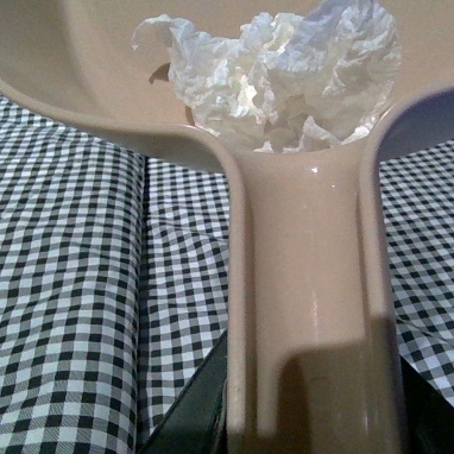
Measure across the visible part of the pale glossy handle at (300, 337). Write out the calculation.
Real size ≈ 2.7 cm
Endpoints: (230, 341), (394, 333)
Size in the image = √((394 - 230)² + (341 - 333)²) = 164 px
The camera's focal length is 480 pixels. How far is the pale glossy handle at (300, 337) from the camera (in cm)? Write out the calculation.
Distance = focal length · real size / size in the image = 480 · 2.7 / 164 = 7.9 cm
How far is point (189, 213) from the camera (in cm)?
68.8
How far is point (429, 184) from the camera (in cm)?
72.5
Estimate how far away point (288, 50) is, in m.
0.142
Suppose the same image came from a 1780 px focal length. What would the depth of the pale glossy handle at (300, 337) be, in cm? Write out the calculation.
Distance = focal length · real size / size in the image = 1780 · 2.7 / 164 = 29.3 cm
